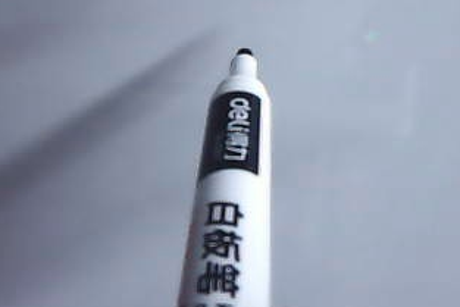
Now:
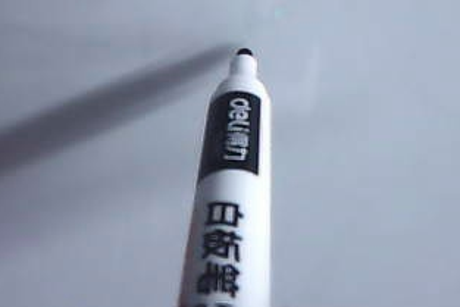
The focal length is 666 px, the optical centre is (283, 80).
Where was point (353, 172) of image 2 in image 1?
[441, 160]
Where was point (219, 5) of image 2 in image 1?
[307, 21]
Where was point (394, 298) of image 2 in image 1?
out of view
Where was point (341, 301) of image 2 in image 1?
[446, 287]
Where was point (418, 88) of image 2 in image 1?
out of view
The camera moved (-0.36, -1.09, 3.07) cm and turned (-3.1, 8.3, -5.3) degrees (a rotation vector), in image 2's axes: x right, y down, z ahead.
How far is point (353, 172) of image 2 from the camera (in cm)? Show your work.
Same point in image 1: (441, 160)
Lens distortion: small
With the camera's turn undone = (441, 160) rotated by (3.1, -8.3, 5.3) degrees = (335, 132)
Shift in y = 132 − 172 = -40 px
Pixels from centre = 132 − 80 = 52 px
Depth = (focal length × move down − pixels from centre × move ahead) / shift = (666 × (-1.09) − 52 × 3.07) / (-40) = (-725.94 − 159.64) / (-40) = -885.58 / (-40) = 22.1 cm
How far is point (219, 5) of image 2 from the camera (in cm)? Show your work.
Same point in image 1: (307, 21)
Lens distortion: small
With the camera's turn undone = (307, 21) rotated by (3.1, -8.3, 5.3) degrees = (217, -18)
Shift in y = -18 − 5 = -23 px
Pixels from centre = -18 − 80 = -98 px
Depth = (focal length × move down − pixels from centre × move ahead) / shift = (666 × (-1.09) − (-98) × 3.07) / (-23) = (-725.94 − (-300.86)) / (-23) = -425.08 / (-23) = 18.5 cm
